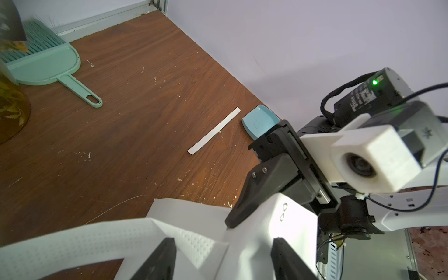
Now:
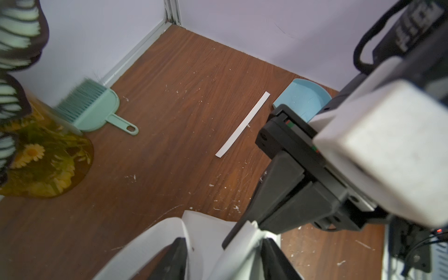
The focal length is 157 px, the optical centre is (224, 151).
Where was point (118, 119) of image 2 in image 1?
[75, 82]
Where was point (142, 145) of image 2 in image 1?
[105, 122]
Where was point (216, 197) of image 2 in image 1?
[183, 192]
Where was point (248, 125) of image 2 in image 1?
[220, 132]
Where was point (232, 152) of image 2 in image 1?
[203, 152]
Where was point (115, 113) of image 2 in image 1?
[73, 74]
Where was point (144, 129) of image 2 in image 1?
[110, 105]
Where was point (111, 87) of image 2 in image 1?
[71, 43]
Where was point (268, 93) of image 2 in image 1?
[239, 109]
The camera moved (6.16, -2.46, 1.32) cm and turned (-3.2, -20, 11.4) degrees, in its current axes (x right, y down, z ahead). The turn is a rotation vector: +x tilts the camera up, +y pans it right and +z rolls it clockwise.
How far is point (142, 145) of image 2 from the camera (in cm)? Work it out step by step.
In image 1: (105, 122)
Lens distortion: small
Without the rotation = (105, 122) rotated by (3.2, 20, -11.4) degrees = (171, 134)
Parallax in x = 171 - 142 = 29 px
Pixels from centre = 171 - 224 = -53 px
Depth = (focal length × move right - pixels from centre × move ahead) / parallax = (157 × 6.16 - (-53) × 1.32) / 29 = (967.12 - (-69.96)) / 29 = 1037.08 / 29 = 35.8 cm
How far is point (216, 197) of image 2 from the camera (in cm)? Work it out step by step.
In image 1: (183, 192)
Lens distortion: small
Without the rotation = (183, 192) rotated by (3.2, 20, -11.4) degrees = (246, 184)
Parallax in x = 246 - 216 = 30 px
Pixels from centre = 246 - 224 = 22 px
Depth = (focal length × move right - pixels from centre × move ahead) / parallax = (157 × 6.16 - 22 × 1.32) / 30 = (967.12 - 29.04) / 30 = 938.08 / 30 = 31.3 cm
